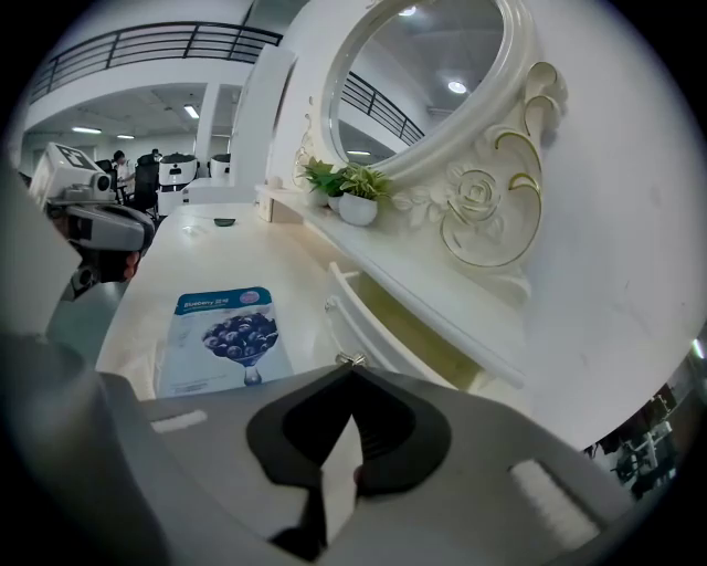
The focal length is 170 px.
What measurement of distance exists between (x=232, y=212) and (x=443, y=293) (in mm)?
627

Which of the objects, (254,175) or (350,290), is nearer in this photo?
(350,290)

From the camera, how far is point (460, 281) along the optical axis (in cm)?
19.4

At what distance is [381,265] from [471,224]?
13.3 cm

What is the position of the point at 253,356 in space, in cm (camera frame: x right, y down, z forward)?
(-9.2, 6.8, 13.5)

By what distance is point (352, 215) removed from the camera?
0.243 m

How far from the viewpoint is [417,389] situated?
0.262 feet

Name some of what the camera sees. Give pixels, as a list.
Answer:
- knob [352,360]

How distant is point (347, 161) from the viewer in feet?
1.163

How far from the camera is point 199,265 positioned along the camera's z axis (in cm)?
22.0

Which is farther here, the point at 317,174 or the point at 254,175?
the point at 254,175

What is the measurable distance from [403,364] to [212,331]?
0.182m

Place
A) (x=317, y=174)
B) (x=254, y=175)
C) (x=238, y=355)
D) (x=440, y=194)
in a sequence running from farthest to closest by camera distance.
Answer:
(x=254, y=175), (x=317, y=174), (x=440, y=194), (x=238, y=355)

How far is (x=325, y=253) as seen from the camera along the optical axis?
0.356 metres

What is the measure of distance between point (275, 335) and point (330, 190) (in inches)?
9.41

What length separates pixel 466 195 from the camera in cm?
16.3

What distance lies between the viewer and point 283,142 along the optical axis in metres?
0.821

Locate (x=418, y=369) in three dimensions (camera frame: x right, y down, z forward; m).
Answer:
(0.046, 0.061, 0.105)
